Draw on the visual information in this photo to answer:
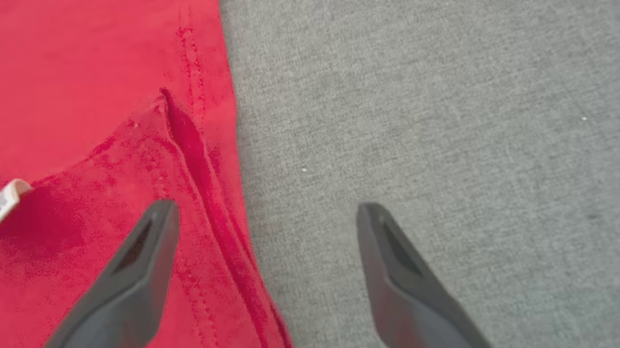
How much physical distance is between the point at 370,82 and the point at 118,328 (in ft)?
0.398

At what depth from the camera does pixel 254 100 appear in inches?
6.55

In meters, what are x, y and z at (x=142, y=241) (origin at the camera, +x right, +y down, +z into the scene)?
(-0.034, 0.014, 0.089)

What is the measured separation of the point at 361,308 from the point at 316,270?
0.055ft

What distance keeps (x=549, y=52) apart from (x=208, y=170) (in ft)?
0.395

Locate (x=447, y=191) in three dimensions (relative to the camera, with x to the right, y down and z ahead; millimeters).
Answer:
(41, 5, 144)

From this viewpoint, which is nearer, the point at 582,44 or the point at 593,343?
the point at 593,343

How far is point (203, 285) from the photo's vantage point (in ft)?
0.444

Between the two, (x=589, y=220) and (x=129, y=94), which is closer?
(x=589, y=220)

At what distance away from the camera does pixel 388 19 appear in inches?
6.92

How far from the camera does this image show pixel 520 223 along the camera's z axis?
5.43 inches

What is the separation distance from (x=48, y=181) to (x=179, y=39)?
0.077 metres

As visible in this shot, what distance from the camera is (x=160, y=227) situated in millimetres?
91

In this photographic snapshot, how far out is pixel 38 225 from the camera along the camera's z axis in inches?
5.83

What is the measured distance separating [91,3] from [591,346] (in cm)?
22.9

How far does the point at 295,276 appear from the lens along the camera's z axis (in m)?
0.138

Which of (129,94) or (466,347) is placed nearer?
(466,347)

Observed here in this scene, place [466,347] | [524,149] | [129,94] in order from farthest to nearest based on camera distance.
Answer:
[129,94], [524,149], [466,347]

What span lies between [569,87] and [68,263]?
0.175 meters

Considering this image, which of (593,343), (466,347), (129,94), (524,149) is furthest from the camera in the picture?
(129,94)

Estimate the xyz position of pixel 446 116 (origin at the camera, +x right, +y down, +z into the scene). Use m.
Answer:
(0.044, -0.019, 0.155)

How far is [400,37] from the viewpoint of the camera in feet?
0.562

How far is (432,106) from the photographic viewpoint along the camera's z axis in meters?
0.157
